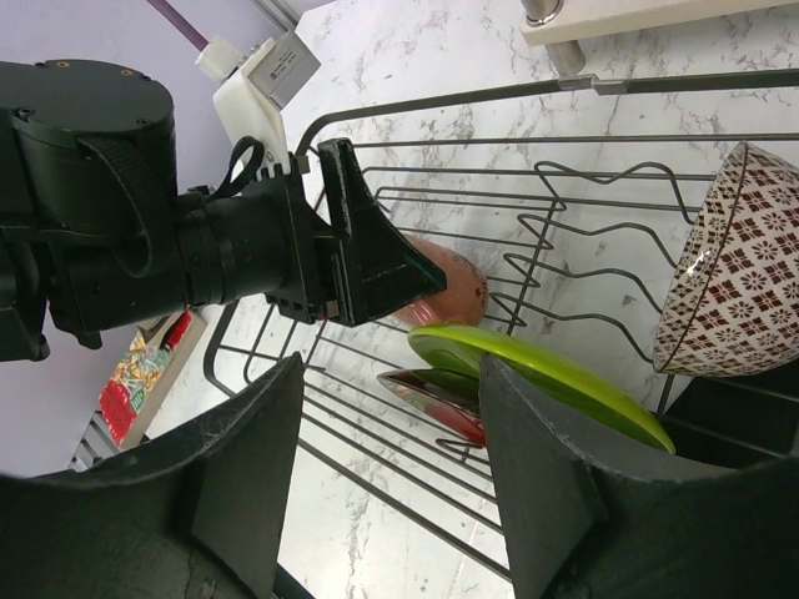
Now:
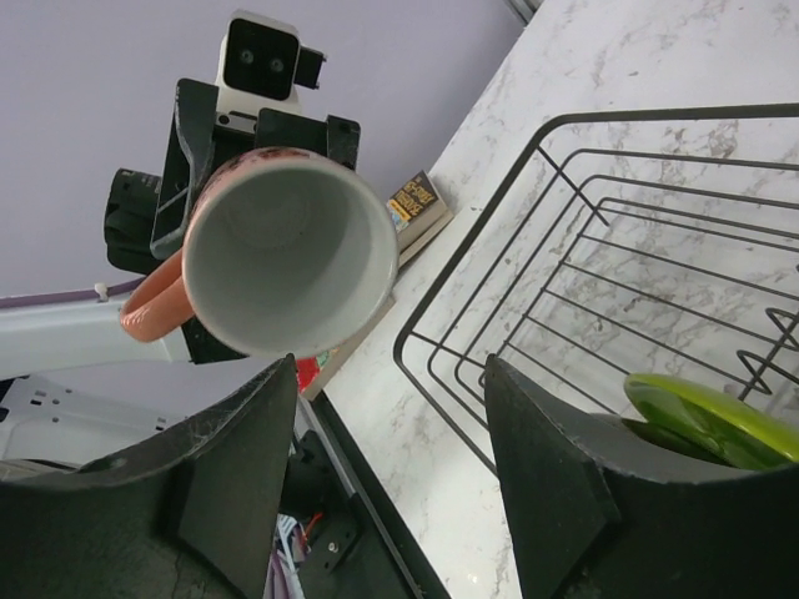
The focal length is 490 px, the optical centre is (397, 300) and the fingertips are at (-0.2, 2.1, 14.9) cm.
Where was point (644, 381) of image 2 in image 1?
[422, 333]
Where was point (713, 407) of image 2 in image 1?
[476, 341]
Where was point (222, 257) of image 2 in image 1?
out of view
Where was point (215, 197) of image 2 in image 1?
out of view
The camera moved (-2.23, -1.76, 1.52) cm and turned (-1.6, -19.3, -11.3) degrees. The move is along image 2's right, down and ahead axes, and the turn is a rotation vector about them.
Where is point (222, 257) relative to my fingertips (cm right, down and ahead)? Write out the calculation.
Match in image 1: out of view, so can't triangulate
Depth: about 17.5 cm
Right of the camera = (x - centre x) * depth / focal length = (222 - 397) * 17.5 / 490 = -6.2 cm
Down from the camera = (y - centre y) * depth / focal length = (257 - 300) * 17.5 / 490 = -1.5 cm
Offset = (right, down, depth) - fingertips = (-6.2, -1.5, 17.5) - (-0.2, 2.1, 14.9) = (-6.0, -3.6, 2.6) cm
Between the fingers? no
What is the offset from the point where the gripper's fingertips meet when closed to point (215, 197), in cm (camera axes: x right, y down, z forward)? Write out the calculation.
Match in image 1: out of view, so can't triangulate
Depth: about 14.0 cm
Right of the camera = (x - centre x) * depth / focal length = (215 - 397) * 14.0 / 490 = -5.2 cm
Down from the camera = (y - centre y) * depth / focal length = (197 - 300) * 14.0 / 490 = -2.9 cm
Offset = (right, down, depth) - fingertips = (-5.2, -2.9, 14.0) - (-0.2, 2.1, 14.9) = (-5.0, -5.0, -0.9) cm
Between the fingers? no
